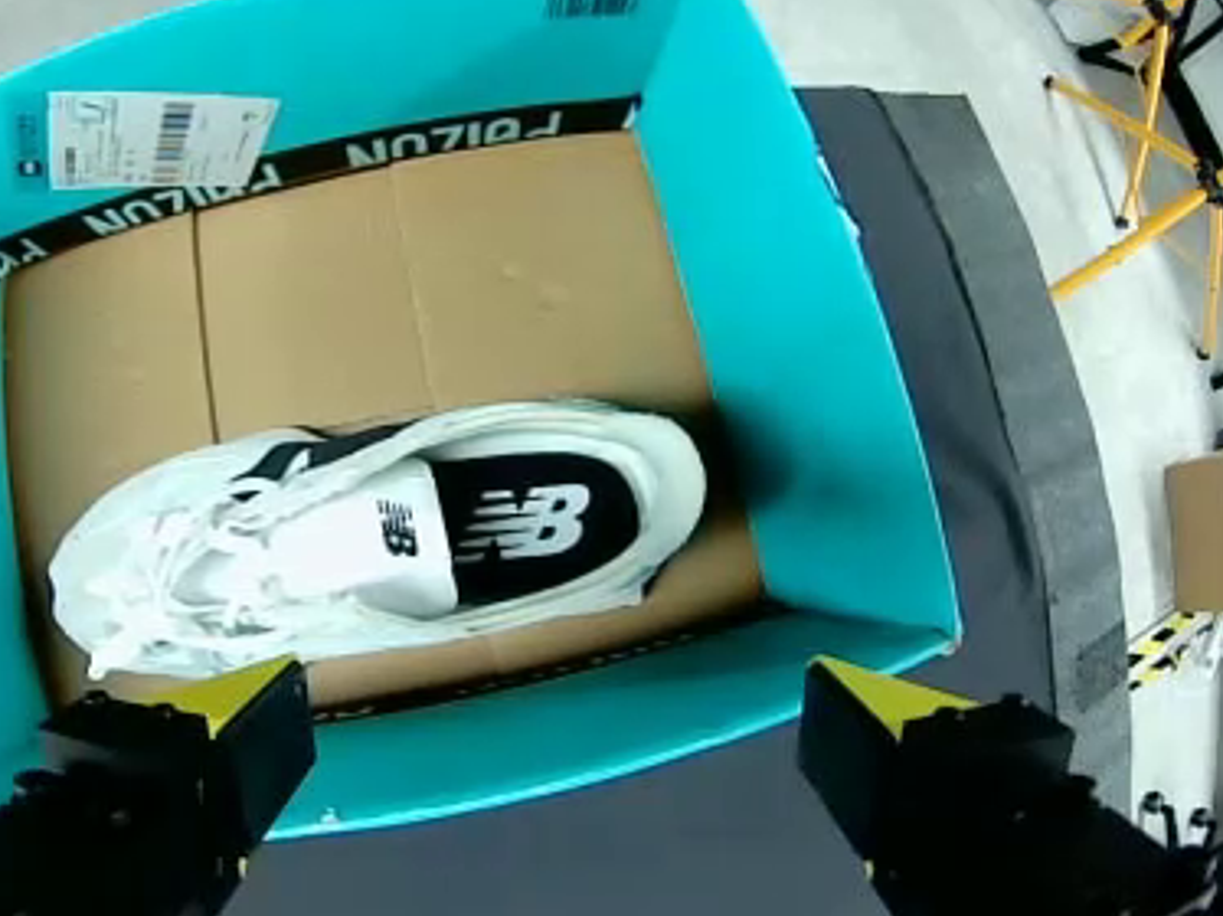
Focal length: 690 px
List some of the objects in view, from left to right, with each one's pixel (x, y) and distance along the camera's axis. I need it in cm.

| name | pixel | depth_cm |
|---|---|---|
| white sneaker | [223, 557] | 23.0 |
| brown cardboard box | [541, 269] | 35.1 |

